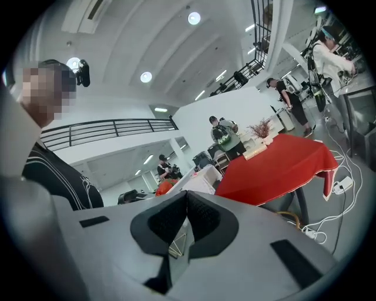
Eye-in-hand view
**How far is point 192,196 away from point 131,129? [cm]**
approx. 366.1 centimetres

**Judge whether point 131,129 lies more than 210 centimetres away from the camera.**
yes

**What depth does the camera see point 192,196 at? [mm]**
approx. 93 millimetres

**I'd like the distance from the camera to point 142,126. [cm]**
approx. 337.0 centimetres

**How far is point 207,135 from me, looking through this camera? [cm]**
approx. 369.0 centimetres

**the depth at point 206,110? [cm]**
approx. 355.8 centimetres

